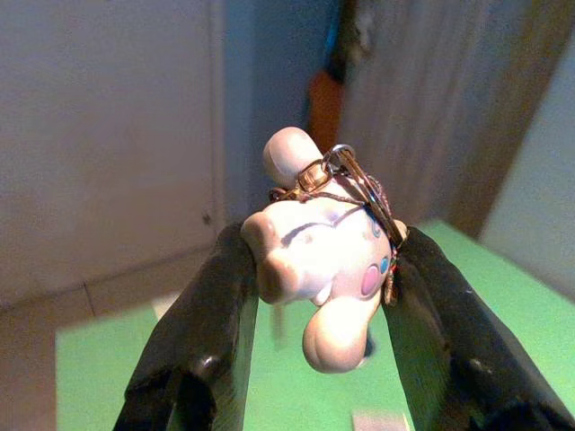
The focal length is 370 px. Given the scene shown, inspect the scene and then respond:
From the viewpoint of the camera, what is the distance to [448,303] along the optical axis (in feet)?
0.22

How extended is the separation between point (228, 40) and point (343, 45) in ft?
0.95

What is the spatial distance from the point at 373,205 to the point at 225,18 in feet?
3.11

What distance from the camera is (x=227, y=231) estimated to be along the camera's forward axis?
0.09m

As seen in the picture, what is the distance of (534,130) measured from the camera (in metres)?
0.50

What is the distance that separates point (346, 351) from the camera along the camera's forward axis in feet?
0.26

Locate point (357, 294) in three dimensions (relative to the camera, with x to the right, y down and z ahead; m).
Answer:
(0.015, 0.017, 0.081)

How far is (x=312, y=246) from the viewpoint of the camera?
0.256 feet

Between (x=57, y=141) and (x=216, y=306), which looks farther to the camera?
(x=57, y=141)

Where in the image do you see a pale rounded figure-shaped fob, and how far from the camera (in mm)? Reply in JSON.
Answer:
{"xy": [318, 261], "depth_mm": 78}

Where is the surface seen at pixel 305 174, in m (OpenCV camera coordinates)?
(0.004, -0.010, 0.089)

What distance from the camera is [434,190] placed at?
796 mm

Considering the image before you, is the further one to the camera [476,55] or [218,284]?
[476,55]

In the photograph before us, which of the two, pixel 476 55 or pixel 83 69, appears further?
pixel 83 69

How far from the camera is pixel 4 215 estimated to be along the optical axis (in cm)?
82.7

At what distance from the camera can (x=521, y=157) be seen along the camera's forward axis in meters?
0.52

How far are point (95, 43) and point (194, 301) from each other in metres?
0.90
